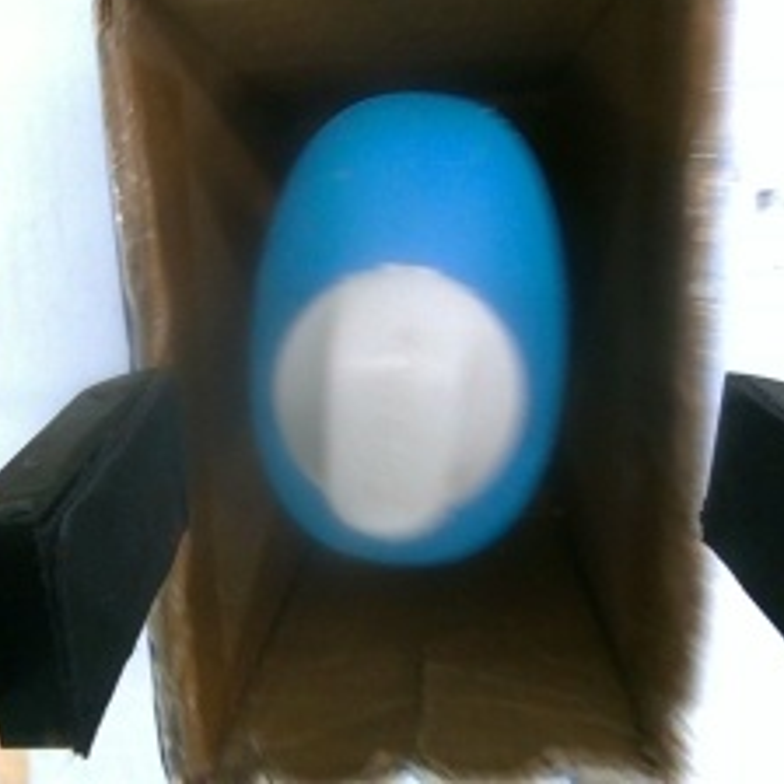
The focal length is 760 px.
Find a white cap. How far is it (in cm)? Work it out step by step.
Position in the image: (400, 372)
Edges: (325, 296), (476, 493)
Size in the image = sqrt((476 - 325)**2 + (493 - 296)**2) = 248 px
Real size ~ 3.7 cm
Depth = focal length * real size / size in the image = 760 * 3.7 / 248 = 11.3 cm
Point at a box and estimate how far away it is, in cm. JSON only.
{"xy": [376, 8], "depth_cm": 15.4}
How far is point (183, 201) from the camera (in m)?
0.148
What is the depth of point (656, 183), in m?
0.135
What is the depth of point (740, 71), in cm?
27.1
